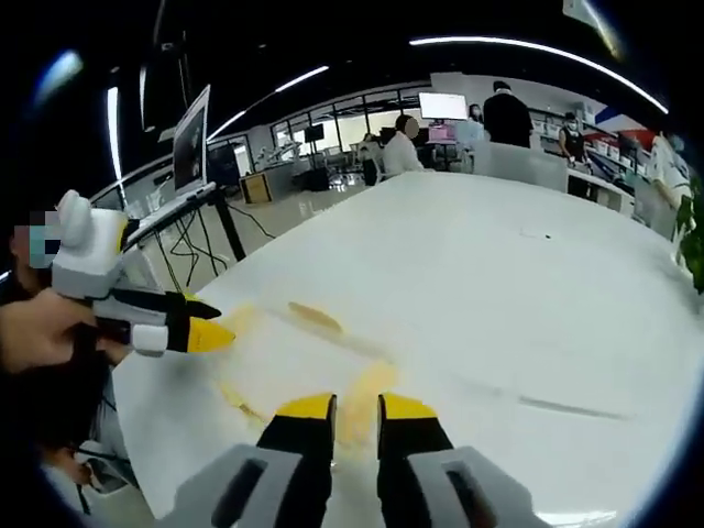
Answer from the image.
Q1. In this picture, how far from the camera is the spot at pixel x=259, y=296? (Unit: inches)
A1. around 11.1 in

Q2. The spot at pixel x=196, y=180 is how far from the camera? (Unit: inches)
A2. around 15.1 in

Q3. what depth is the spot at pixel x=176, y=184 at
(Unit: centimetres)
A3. around 48.1 cm

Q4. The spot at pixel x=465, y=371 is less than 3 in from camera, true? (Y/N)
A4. N

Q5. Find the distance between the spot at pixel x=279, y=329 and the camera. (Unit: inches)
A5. around 8.9 in

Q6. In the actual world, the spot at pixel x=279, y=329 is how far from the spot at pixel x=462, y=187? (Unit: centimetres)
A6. around 65.1 cm

